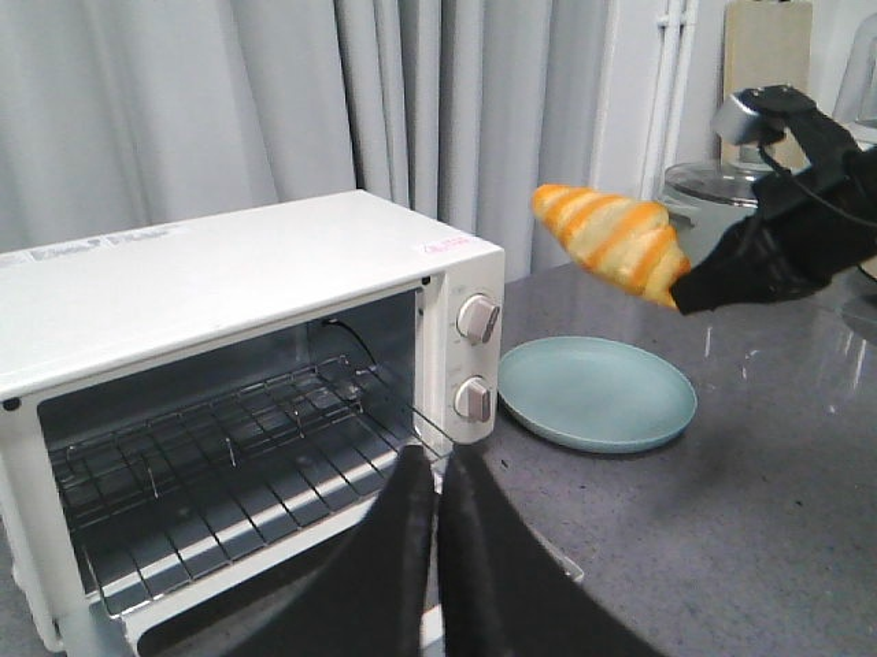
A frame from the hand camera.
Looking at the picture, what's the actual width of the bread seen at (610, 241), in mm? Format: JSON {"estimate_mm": 59}
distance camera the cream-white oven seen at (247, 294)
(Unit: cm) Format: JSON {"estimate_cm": 42.9}
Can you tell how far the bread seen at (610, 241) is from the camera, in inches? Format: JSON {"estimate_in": 18.3}
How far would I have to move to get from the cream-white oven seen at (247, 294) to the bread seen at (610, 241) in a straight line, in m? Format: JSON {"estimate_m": 0.245}
